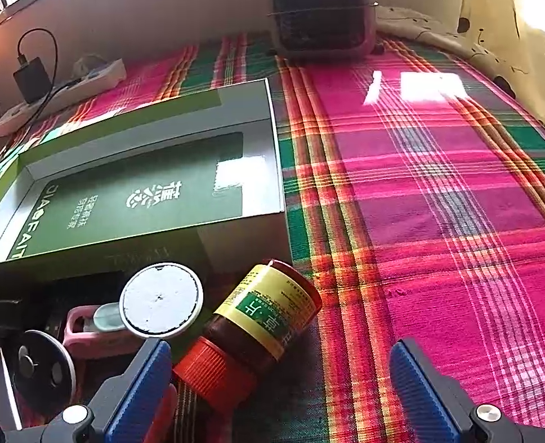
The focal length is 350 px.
**Question:** closer to camera: the small heater near x=318, y=5 or the green open box near x=144, y=208?
**Answer:** green open box

**Question:** What distance is there between the white round lid near x=161, y=301 and the black round disc near x=44, y=371 (meters)? Round it.
**Answer:** 0.07

**Question:** Compare the depth of the white round lid near x=161, y=301 and pixel x=223, y=100. Which is farther?
**Answer:** pixel x=223, y=100

**Question:** From this vantage point, how far off is the black round disc near x=44, y=371 (meters)? Round it.
**Answer:** 0.12

**Question:** the depth at the red cap near x=216, y=373 (meters)? Round it.
**Answer:** 0.12

**Question:** Is distance camera to pixel x=120, y=54 smaller than 0.8 m? Yes or no?
**Answer:** yes

**Question:** What is the distance between the camera and pixel x=469, y=411 (meters)? Round it.
**Answer:** 0.07

**Question:** how far away is pixel x=420, y=267 from the camera in this shot
Use meters. Round it.
**Answer:** 0.15

